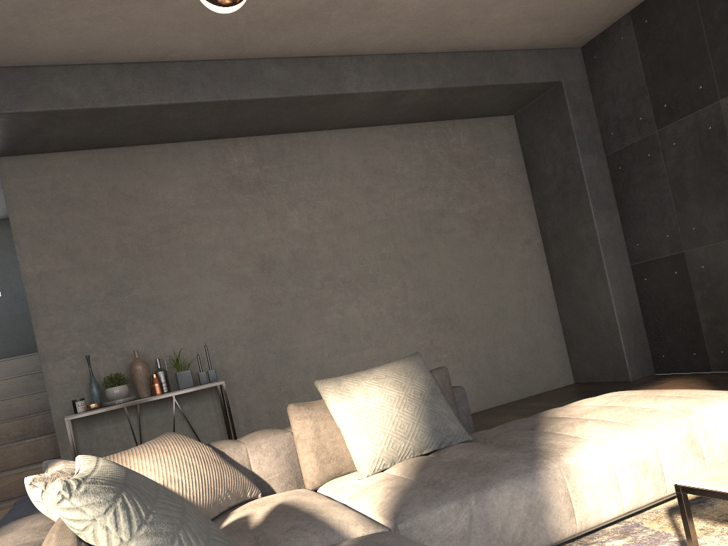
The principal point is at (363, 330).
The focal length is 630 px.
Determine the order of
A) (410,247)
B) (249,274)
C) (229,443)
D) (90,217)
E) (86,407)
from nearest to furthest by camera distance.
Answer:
(229,443)
(86,407)
(90,217)
(249,274)
(410,247)

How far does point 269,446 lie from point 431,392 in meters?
0.73

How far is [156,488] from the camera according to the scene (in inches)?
48.2

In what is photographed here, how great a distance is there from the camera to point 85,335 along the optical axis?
4653mm

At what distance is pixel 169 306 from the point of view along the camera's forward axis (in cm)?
489

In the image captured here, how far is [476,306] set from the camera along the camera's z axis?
19.4ft

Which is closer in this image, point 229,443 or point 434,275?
point 229,443

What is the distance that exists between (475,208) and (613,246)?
4.27ft

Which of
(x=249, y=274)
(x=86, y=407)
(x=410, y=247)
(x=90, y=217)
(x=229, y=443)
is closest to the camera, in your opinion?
(x=229, y=443)

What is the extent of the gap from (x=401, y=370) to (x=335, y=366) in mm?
2630

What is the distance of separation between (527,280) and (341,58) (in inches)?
108

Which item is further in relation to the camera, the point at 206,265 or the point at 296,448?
the point at 206,265

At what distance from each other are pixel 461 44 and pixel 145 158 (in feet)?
8.83

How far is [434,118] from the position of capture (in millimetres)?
5858

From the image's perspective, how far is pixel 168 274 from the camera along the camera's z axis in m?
4.91

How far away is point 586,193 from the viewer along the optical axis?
5.61m

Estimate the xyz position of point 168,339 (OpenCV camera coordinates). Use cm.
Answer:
(-151, 7, 487)

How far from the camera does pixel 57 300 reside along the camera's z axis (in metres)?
4.60

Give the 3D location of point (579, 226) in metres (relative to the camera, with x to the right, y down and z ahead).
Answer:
(1.98, -0.96, 5.78)

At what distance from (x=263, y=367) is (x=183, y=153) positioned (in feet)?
6.02

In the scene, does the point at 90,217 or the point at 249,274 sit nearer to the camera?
the point at 90,217

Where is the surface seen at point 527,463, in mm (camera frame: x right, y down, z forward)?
(566, 463, 2180)

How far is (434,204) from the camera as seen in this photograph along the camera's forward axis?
586 cm
